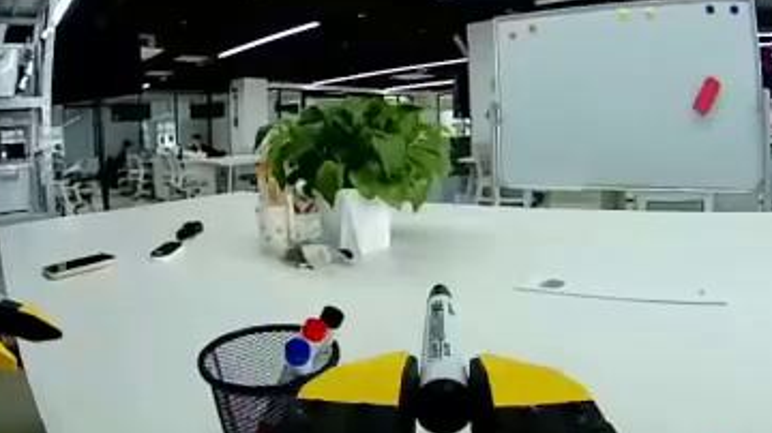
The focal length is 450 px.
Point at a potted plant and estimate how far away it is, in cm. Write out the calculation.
Position in the image: (365, 155)
Edge pixels: (309, 107), (405, 203)
Size in pixels = sqrt((405 - 309)**2 + (203 - 107)**2) = 136 px
Physical size ~ 25.3 cm
Depth = focal length * physical size / size in pixels = 450 * 25.3 / 136 = 83.7 cm
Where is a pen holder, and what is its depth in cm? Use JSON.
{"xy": [247, 374], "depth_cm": 26.1}
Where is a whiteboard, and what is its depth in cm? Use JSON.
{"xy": [595, 84], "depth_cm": 135.9}
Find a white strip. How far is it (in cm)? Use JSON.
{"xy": [303, 26], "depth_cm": 540.9}
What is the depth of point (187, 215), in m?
1.33
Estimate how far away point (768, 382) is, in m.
0.27
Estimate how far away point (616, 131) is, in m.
1.33
